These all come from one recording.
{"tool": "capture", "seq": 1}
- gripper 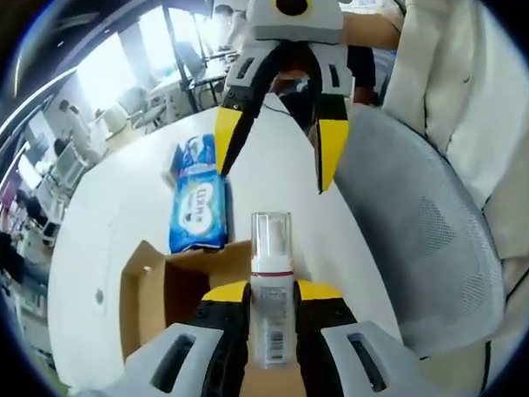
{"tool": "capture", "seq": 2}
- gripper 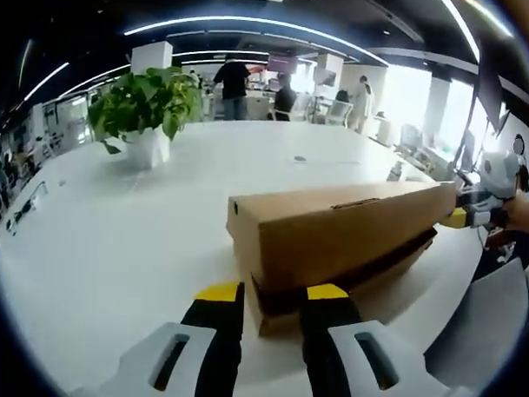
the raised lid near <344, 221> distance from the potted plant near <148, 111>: 18.6 inches
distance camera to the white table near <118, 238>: 9.9 inches
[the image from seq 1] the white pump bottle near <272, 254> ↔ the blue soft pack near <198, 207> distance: 9.7 inches
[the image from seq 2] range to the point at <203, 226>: 12.0 inches
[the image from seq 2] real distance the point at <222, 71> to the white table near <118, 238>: 108.5 inches
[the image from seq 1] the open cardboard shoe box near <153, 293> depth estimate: 8.0 inches
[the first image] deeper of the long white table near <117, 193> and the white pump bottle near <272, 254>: The long white table
